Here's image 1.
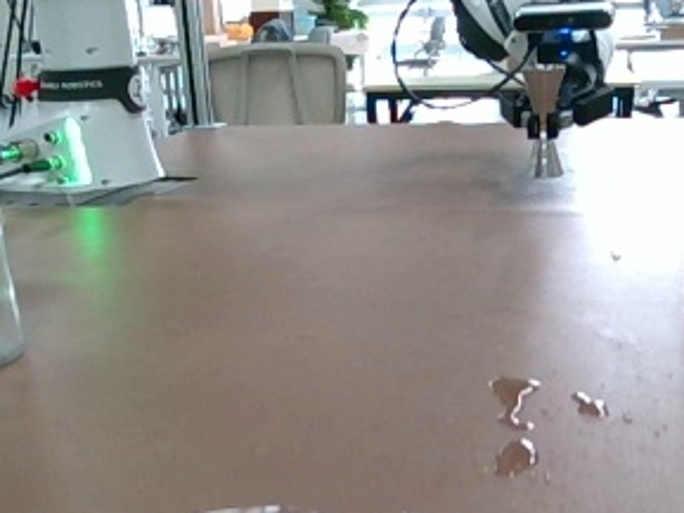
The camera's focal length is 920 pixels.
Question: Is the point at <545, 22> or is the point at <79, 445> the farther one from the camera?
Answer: the point at <545, 22>

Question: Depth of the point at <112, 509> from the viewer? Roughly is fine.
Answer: 0.40 m

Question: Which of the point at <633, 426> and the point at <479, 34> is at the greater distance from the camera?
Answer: the point at <479, 34>

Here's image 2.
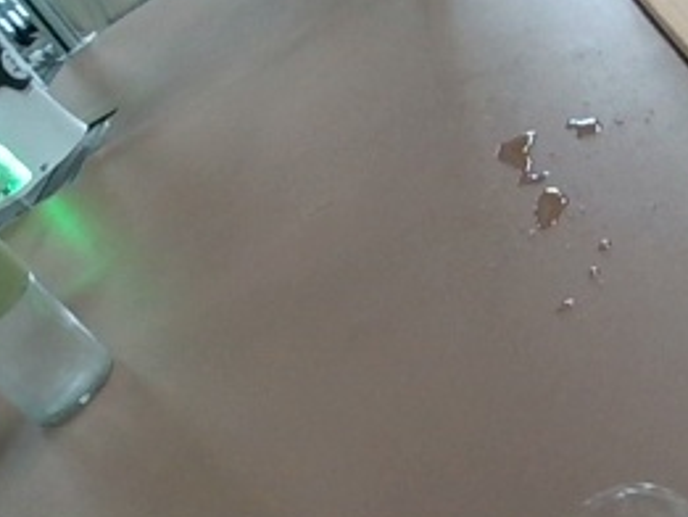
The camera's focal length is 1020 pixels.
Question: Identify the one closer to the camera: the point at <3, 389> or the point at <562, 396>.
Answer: the point at <562, 396>

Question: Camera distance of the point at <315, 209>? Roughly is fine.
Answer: 0.73 m

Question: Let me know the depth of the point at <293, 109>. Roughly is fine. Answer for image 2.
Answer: 0.93 m

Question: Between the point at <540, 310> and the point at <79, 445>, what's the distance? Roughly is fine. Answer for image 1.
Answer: 0.33 m

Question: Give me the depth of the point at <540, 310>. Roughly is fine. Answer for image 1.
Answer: 0.64 m

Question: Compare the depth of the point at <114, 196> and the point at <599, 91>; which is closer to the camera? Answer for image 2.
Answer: the point at <599, 91>

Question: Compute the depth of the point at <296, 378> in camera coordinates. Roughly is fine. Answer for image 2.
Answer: 0.56 m

